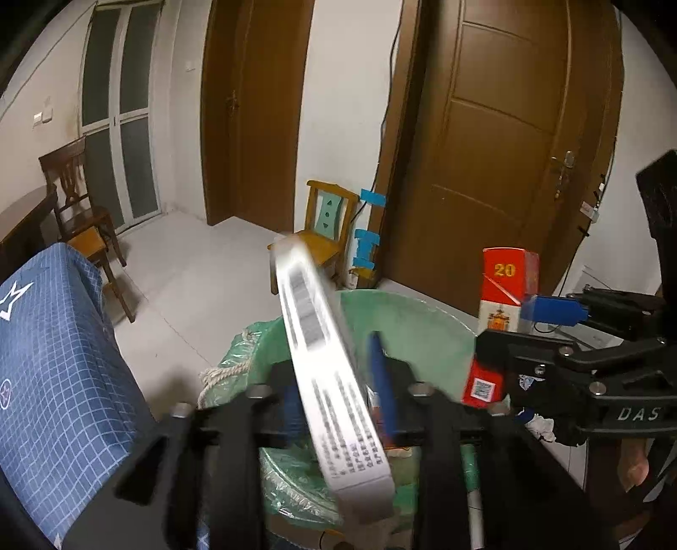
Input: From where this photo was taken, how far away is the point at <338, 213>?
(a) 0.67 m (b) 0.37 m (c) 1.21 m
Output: c
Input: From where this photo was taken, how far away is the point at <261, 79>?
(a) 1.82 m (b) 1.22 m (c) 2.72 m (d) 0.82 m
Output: b
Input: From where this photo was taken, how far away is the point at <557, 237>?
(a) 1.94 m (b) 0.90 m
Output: b
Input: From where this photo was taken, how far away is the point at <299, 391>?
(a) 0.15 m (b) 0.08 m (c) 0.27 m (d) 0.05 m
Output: b
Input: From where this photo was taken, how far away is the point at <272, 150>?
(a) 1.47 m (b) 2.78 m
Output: a
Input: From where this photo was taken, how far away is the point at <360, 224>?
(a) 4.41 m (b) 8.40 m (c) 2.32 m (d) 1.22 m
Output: d
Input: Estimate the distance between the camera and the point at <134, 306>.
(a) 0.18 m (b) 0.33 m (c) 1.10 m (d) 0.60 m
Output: c
